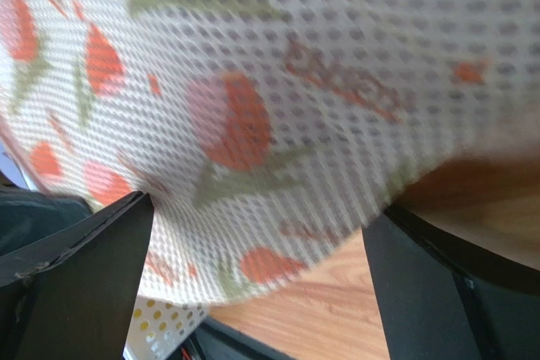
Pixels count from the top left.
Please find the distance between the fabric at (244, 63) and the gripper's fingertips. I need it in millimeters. 57 mm.
